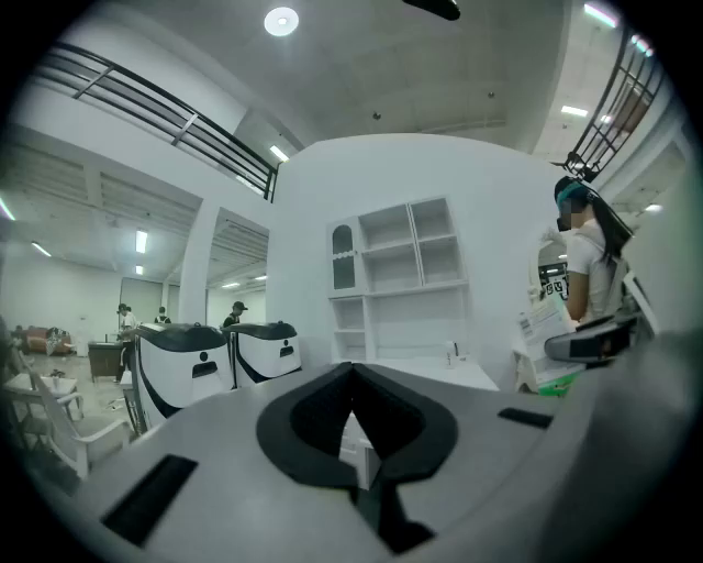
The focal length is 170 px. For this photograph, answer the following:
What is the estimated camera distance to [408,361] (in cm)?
112.2

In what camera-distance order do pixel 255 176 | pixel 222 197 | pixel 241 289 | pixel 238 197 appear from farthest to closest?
pixel 241 289, pixel 255 176, pixel 238 197, pixel 222 197

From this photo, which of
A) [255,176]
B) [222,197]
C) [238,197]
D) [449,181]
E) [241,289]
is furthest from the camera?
[241,289]

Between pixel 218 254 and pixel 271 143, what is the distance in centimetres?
343.0

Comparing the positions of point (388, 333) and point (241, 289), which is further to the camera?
point (241, 289)

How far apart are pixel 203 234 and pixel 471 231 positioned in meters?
2.580

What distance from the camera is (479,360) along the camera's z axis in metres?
0.967

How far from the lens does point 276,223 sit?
225.0 centimetres

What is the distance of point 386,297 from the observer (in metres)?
1.373

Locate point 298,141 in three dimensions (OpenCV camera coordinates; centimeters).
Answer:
(-129.2, -344.9, 325.3)

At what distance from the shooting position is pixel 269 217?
229.5 cm

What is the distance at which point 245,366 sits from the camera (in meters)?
1.096

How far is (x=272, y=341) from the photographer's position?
121.6 cm

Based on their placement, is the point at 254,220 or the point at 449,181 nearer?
the point at 449,181

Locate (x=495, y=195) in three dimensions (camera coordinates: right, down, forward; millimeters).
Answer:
(1233, -740, 1052)

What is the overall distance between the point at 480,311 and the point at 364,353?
0.983 metres

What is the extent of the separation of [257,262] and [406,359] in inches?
178.90

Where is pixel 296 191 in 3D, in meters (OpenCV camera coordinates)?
(-0.793, -1.302, 2.165)

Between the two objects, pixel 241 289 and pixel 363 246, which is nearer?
pixel 363 246

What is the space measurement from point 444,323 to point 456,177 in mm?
1302

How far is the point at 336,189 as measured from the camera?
1.797 metres

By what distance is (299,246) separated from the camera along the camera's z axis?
1.926m

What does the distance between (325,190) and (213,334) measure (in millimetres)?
1867
